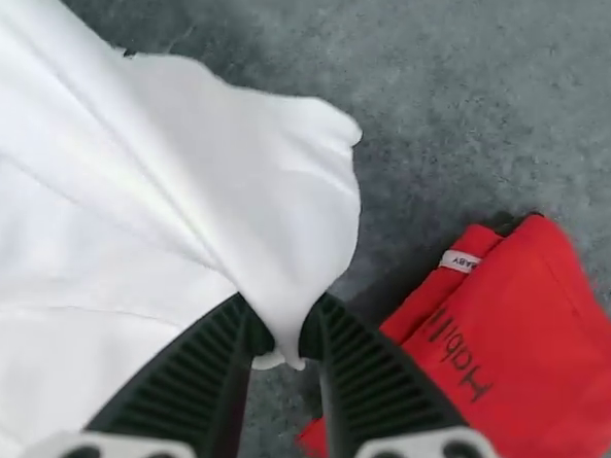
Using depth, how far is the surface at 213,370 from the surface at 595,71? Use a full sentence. From the surface at 213,370 to the surface at 595,71 it is 36 centimeters.
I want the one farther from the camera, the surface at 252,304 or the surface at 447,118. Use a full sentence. Between the surface at 252,304 and the surface at 447,118, the one lying at greater depth is the surface at 447,118.
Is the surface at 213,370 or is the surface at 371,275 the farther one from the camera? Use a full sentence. Between the surface at 213,370 and the surface at 371,275, the object deeper in the scene is the surface at 371,275.
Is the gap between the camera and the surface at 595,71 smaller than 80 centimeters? yes
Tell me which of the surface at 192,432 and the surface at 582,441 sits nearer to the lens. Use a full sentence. Comparing the surface at 192,432 and the surface at 582,441, the smaller distance from the camera belongs to the surface at 192,432.
